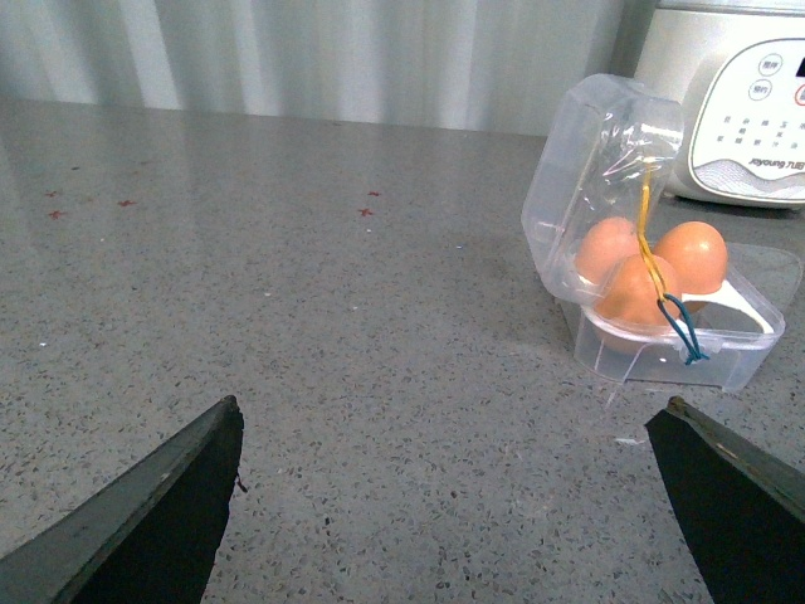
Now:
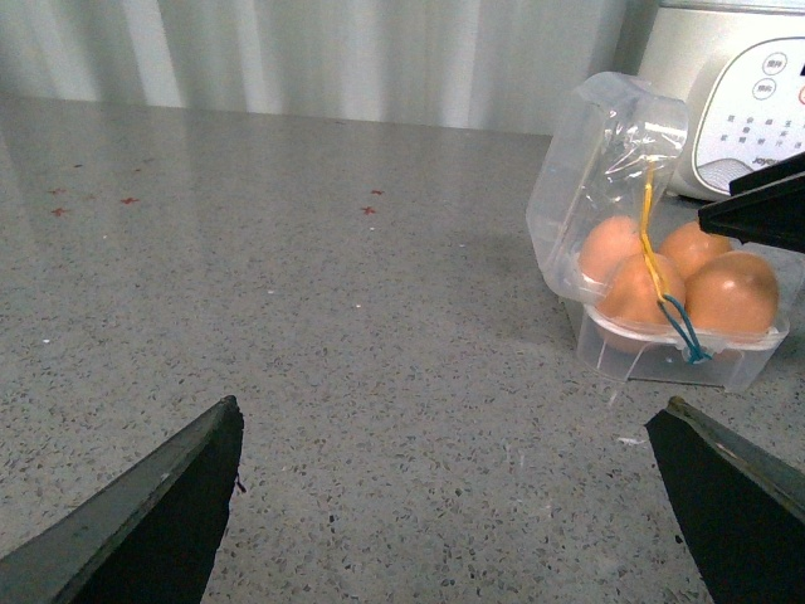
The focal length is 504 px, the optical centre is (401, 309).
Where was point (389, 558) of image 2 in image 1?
[384, 560]
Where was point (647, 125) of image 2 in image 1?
[643, 126]
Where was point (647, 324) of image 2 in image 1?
[644, 324]
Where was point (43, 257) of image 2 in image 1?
[40, 260]
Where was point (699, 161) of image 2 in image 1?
[696, 162]
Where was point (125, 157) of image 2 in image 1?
[122, 160]
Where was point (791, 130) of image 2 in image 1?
[787, 131]
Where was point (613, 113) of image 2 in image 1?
[609, 115]
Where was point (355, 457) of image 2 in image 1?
[351, 459]
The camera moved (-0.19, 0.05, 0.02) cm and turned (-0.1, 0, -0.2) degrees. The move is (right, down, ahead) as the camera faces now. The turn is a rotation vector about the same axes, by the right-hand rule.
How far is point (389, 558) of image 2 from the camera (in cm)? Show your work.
Same point in image 1: (384, 560)
Lens distortion: small
With the camera's turn undone = (384, 560) rotated by (0.1, 0, 0.2) degrees = (383, 559)
Disparity in x = 383 - 389 = -6 px, too small to triangulate
Depth by eye ≈ 17.8 cm
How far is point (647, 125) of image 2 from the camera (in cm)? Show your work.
Same point in image 1: (643, 126)
Lens distortion: small
With the camera's turn undone = (643, 126) rotated by (0.1, 0, 0.2) degrees = (644, 126)
Disparity in x = 644 - 647 = -3 px, too small to triangulate
Depth by eye ≈ 21.0 cm
